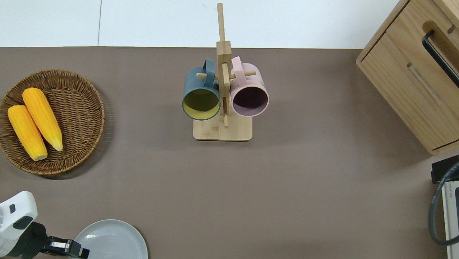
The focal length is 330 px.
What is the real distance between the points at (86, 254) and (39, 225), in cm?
13.5
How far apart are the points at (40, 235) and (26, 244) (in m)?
0.029
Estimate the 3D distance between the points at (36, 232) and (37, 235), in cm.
0.8
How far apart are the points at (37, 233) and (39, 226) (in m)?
0.017
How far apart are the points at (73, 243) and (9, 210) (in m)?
0.141
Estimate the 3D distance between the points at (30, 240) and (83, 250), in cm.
13.7
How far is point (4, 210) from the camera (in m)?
0.607
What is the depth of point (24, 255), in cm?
63.8
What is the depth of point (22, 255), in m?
0.637
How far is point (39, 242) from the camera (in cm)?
65.0
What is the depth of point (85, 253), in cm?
76.2
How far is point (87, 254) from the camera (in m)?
0.766
